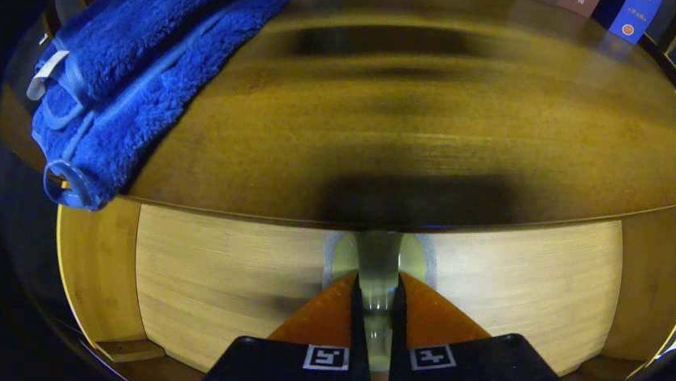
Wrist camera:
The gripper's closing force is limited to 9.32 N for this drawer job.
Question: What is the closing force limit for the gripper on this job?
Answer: The closing force is limited to 9.32 N.

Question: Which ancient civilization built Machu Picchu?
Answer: The Inca

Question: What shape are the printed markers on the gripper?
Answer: The printed markers are square.

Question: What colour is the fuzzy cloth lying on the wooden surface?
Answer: Blue

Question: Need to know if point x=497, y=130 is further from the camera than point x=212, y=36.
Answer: no

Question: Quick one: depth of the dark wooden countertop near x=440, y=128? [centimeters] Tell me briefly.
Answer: Maybe 7.4 centimeters.

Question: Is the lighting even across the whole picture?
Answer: No, the middle is lit while the edges and corners fall into darkness.

